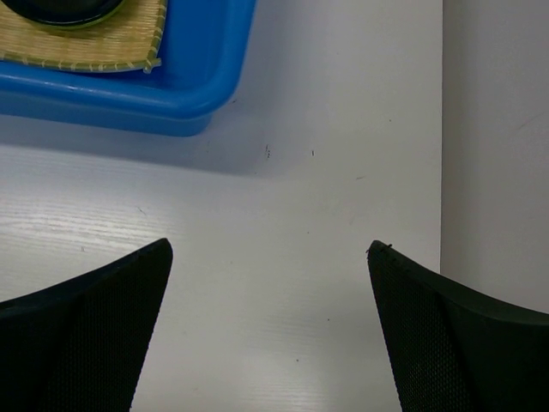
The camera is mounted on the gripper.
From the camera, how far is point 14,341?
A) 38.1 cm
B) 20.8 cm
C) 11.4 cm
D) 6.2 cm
D)
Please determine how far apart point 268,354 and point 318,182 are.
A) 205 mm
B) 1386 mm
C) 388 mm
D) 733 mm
A)
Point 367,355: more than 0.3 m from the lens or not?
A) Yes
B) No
A)
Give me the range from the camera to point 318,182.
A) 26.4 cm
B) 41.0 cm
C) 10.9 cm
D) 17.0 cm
B)
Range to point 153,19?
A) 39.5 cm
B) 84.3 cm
A)
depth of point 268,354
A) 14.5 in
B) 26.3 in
A)
